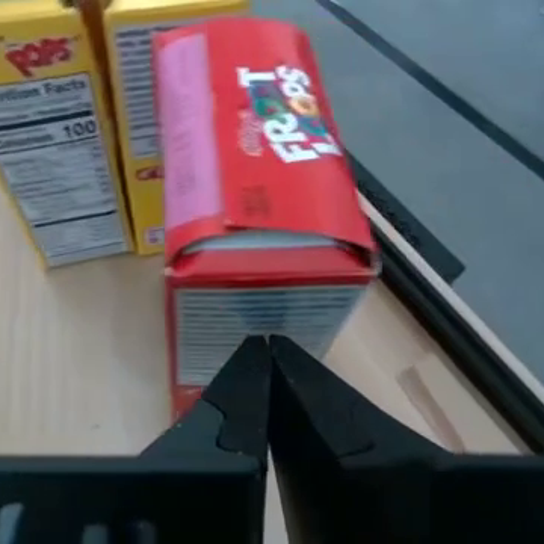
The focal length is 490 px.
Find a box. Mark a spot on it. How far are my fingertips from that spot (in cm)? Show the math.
Where the fingertips would meet: pixel (266, 358), depth ≈ 10.9 cm
Box: pixel (271, 257), depth ≈ 9.0 cm
Ahead = object depth - fingertip depth = 9.0 - 10.9 = -1.9 cm
Right of the fingertips ≈ -0.1 cm
Down from the fingertips ≈ -2.2 cm
Distance = sqrt(ahead^2 + right^2 + down^2) = sqrt((-1.9)^2 + (-0.1)^2 + (-2.2)^2) = 2.9 cm
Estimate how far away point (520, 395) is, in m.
0.337
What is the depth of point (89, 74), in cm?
14.3
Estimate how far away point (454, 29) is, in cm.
207.7
